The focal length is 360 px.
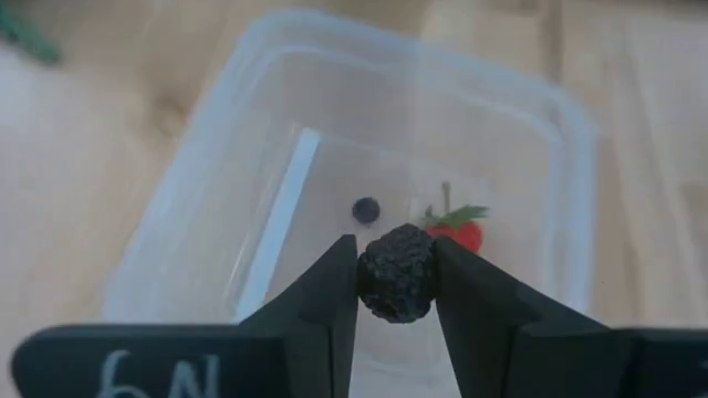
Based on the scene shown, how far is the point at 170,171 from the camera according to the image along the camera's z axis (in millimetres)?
194

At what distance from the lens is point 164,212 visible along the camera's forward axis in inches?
7.35

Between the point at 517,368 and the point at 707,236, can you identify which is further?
the point at 707,236

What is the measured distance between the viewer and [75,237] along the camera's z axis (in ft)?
0.58

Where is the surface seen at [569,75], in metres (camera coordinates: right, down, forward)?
(0.158, -0.090, 0.261)

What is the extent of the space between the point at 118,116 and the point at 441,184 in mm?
189

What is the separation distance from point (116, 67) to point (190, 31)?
0.05 meters

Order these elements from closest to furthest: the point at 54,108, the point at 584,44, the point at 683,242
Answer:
the point at 54,108 < the point at 683,242 < the point at 584,44

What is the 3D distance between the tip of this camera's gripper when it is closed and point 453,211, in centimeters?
10.7

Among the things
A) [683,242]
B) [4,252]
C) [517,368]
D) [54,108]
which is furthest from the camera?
[683,242]

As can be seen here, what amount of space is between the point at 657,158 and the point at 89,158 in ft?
1.17

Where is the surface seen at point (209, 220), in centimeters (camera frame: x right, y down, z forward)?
(-7.6, 1.2, 18.8)

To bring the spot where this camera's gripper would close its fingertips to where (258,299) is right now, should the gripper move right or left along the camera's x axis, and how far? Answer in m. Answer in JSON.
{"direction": "left", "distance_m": 0.058}

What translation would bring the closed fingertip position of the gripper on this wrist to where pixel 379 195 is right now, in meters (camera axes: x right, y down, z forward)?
(0.004, -0.020, 0.096)

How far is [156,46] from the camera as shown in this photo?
21.9cm

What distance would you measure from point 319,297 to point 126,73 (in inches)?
8.38

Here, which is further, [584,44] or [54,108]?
[584,44]

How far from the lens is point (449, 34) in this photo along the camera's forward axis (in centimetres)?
25.7

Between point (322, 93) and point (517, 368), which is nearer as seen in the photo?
point (517, 368)

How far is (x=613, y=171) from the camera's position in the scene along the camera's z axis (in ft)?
0.78

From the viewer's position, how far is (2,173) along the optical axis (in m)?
0.18

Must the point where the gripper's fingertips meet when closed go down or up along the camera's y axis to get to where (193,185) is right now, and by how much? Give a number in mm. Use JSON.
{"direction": "up", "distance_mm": 25}

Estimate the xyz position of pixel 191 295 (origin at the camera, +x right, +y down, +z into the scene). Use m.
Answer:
(-0.080, 0.048, 0.176)

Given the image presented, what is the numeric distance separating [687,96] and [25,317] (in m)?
0.44

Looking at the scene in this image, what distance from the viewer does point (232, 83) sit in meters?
0.22

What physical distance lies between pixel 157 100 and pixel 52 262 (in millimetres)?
100

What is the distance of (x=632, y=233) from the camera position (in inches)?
8.73
